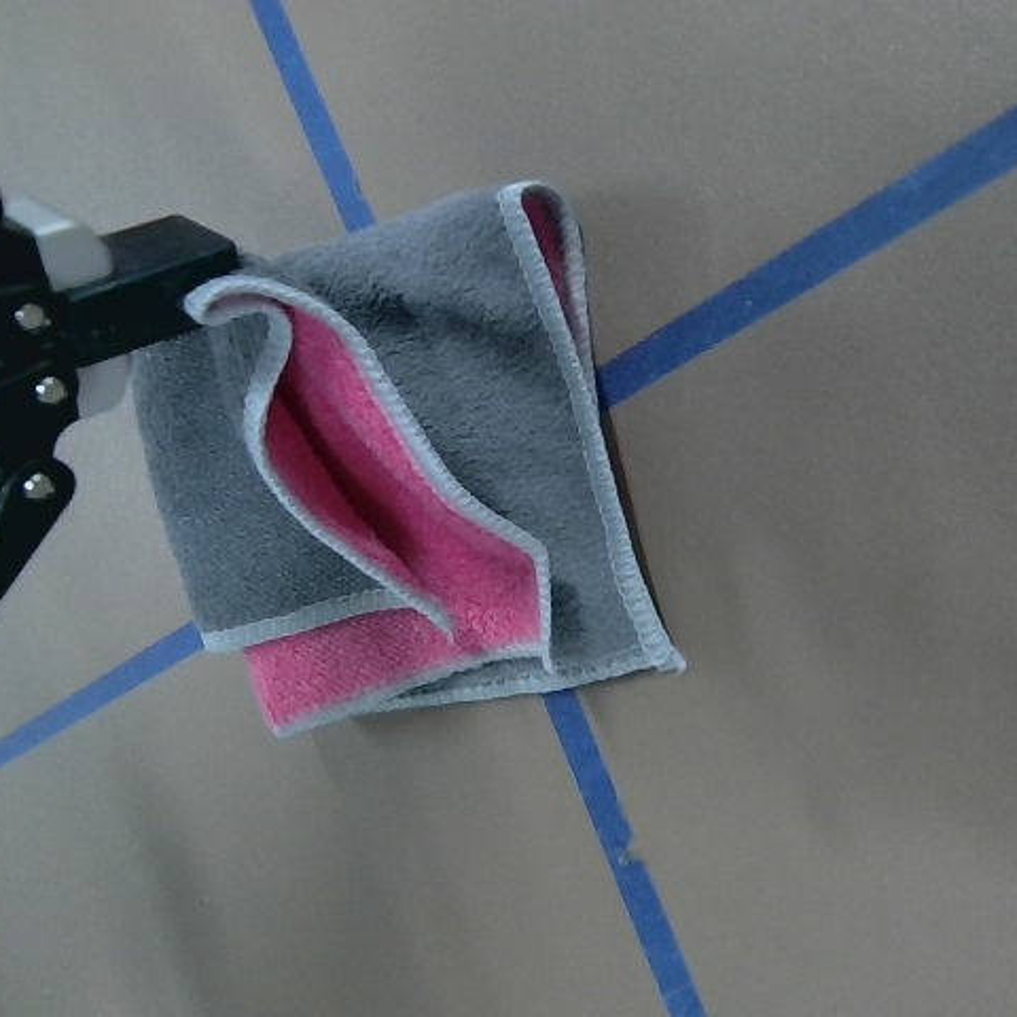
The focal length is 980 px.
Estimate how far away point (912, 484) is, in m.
0.197
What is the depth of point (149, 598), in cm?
33.7
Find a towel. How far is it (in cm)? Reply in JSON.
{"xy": [380, 471], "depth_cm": 22.9}
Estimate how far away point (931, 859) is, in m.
0.199
